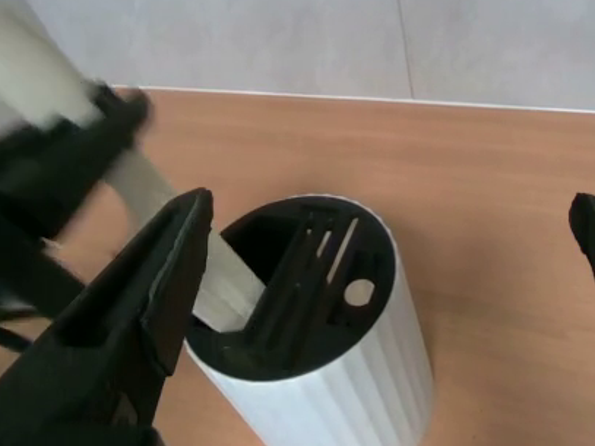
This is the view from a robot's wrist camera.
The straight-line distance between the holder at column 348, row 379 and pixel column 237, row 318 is 78 millimetres.
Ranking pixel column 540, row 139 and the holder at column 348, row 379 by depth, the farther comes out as pixel column 540, row 139.
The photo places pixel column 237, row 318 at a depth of 302 millimetres.
